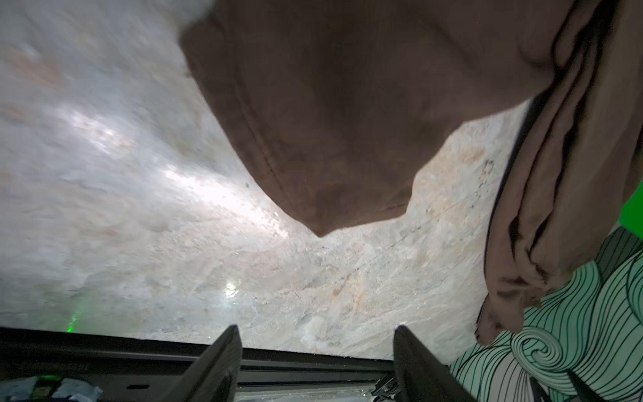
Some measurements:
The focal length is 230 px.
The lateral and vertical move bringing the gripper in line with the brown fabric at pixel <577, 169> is 26 centimetres right and 2 centimetres up.
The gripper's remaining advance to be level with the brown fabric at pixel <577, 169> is 15 centimetres.
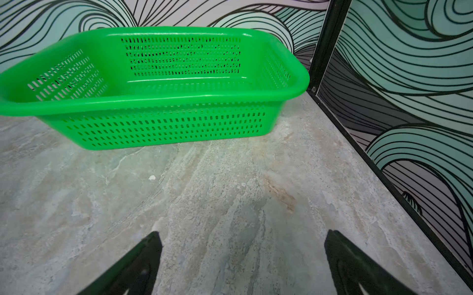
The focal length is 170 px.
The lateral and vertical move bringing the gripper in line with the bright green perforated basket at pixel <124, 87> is 25 centimetres left and 3 centimetres up.
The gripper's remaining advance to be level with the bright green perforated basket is 31 centimetres.
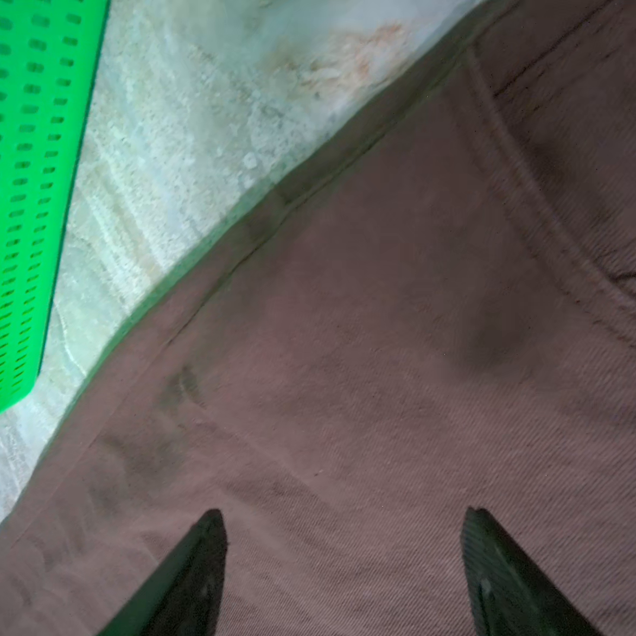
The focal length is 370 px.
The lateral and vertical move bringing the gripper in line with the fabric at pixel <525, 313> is 6 centimetres right and 4 centimetres up.
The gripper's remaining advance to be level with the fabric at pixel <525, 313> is 4 centimetres.
